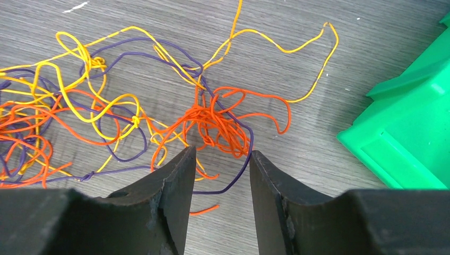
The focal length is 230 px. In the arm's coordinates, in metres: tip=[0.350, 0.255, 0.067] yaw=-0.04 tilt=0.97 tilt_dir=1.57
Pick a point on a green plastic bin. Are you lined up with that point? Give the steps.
Green plastic bin: at (417, 167)
Going straight down, the gripper lands at: (225, 152)
Gap right in the picture ≈ 0.130 m
Gap up in the picture ≈ -0.008 m
Picture right, in the arm's axes = (cos(yaw), sin(yaw)) = (cos(-0.04), sin(-0.04)) = (0.999, -0.040)
Picture up, in the arm's axes = (-sin(yaw), cos(yaw)) = (0.040, 0.999)
Move = gap right × picture right + gap up × picture up = 0.130 × (0.999, -0.040) + (-0.008) × (0.040, 0.999) = (0.130, -0.013) m
Target = tip + move = (0.350, 0.255) + (0.130, -0.013) = (0.480, 0.242) m
Length of the move = √(0.130² + (-0.013)²) = 0.131 m
Lined up (within 0.02 m)? 0.131 ≥ 0.02, so no
